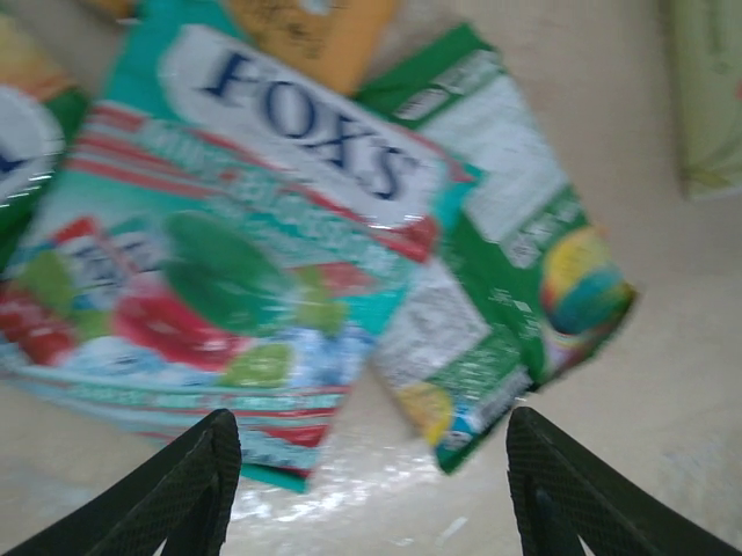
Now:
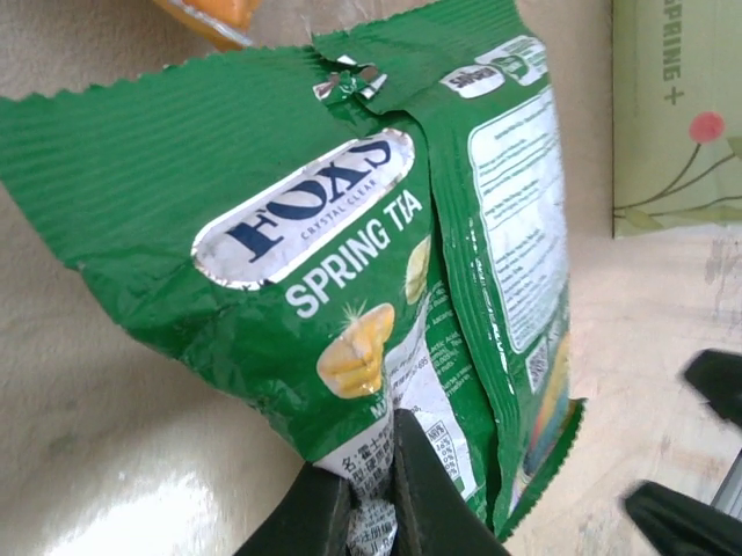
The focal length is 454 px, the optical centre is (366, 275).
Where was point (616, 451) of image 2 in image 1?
[712, 396]
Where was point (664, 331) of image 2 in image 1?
out of view
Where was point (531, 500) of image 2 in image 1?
[561, 373]
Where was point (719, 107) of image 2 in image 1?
out of view
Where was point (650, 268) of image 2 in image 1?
out of view
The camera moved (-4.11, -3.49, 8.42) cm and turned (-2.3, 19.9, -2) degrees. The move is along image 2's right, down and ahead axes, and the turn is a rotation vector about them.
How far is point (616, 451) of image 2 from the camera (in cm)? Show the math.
Same point in image 1: (712, 396)
Lens distortion: small
With the camera's turn undone = (712, 396) rotated by (2.3, -19.9, 2) degrees = (503, 366)
Shift in x = 503 - 616 = -113 px
Pixels from centre = 503 - 366 = 137 px
Depth = (focal length * move right - pixels from centre * move ahead) / shift = (454 * (-4.11) - 137 * 8.42) / (-113) = (-1865.94 - 1153.54) / (-113) = -3019.48 / (-113) = 26.7 cm
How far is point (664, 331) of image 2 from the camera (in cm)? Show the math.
Same point in image 1: out of view, so can't triangulate
Depth by eye: about 32.2 cm
